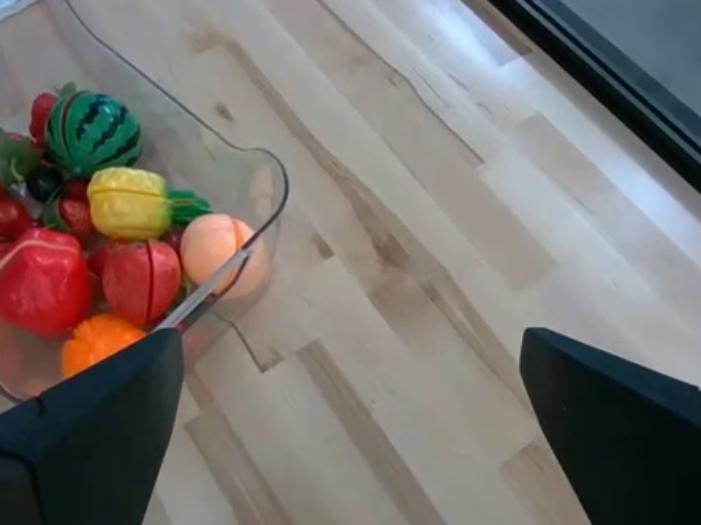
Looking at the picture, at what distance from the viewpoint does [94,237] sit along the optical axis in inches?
13.04

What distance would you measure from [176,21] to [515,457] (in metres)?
0.442

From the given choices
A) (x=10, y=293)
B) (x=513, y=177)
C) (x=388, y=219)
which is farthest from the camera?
(x=513, y=177)

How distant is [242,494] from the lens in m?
0.297

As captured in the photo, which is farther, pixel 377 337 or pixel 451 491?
pixel 377 337

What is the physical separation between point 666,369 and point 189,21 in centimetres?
46.8

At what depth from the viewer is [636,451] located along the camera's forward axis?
0.081m

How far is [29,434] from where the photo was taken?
0.197 feet

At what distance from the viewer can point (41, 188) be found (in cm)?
33.3

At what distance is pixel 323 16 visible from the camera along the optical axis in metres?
0.469

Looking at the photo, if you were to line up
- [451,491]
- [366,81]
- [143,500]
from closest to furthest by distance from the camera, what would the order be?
[143,500], [451,491], [366,81]

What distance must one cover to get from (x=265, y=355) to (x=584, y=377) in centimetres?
26.2

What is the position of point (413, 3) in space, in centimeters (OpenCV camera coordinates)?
(5.8, -24.2, 48.5)

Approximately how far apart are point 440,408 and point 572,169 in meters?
0.222

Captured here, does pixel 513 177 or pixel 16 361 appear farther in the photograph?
pixel 513 177

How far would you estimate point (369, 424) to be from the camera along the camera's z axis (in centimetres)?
32.1

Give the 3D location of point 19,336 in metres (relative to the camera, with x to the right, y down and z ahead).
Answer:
(-0.215, 0.048, 0.321)

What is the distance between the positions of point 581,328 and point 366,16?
32.5 cm

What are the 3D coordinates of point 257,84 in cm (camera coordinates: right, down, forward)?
(-7.9, -14.9, 42.9)

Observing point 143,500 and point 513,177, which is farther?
point 513,177

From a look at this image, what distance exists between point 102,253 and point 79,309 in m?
0.036

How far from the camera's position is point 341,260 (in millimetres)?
367

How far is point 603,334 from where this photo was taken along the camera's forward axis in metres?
0.362
